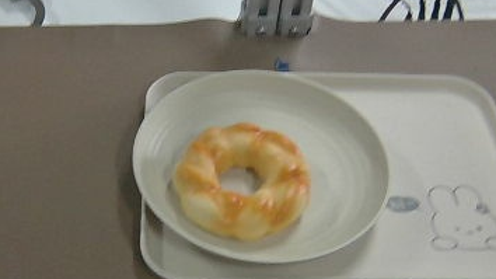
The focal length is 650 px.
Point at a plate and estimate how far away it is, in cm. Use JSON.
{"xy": [341, 145], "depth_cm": 53.8}
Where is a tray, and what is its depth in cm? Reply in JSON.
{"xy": [461, 220], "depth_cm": 50.3}
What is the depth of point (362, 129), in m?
0.531
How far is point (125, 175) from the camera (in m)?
0.521
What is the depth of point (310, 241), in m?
0.478
